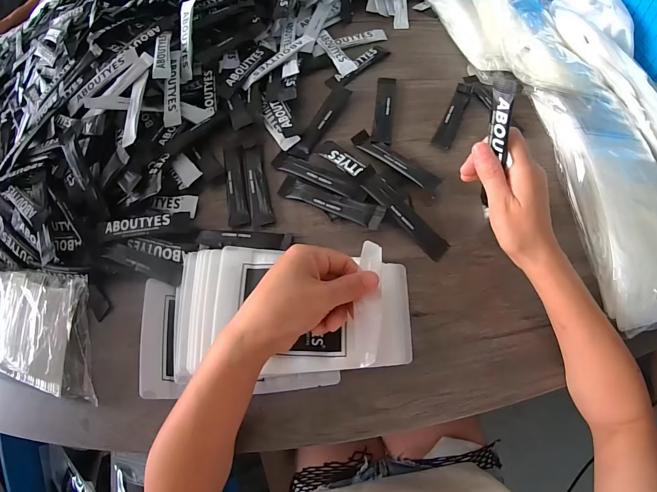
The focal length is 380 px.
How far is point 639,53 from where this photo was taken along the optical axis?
0.433 m

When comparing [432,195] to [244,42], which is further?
[244,42]

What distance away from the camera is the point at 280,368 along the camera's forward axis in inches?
12.96

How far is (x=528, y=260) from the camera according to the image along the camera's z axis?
272mm

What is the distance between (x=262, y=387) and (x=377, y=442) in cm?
25.9

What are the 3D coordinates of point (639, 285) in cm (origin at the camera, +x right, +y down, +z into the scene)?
(28.5, 3.9, 26.1)

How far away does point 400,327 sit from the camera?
0.335 m

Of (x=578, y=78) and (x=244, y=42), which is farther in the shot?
(x=244, y=42)

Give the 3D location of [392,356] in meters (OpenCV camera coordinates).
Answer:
(0.055, 0.100, 0.325)

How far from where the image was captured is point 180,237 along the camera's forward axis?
389 mm

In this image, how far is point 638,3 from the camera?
39.1 centimetres

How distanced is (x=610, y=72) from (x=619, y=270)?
0.296 metres

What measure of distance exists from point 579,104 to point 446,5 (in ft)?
0.990

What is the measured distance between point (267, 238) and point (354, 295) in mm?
127

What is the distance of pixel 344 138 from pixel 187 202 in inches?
7.79

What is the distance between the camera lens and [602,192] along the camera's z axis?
0.291 metres

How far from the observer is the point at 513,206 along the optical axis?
263 mm

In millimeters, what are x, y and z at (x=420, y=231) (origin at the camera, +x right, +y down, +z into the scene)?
(93, -15, 373)

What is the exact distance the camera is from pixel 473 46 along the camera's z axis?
47.4 centimetres

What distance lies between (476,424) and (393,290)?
315mm
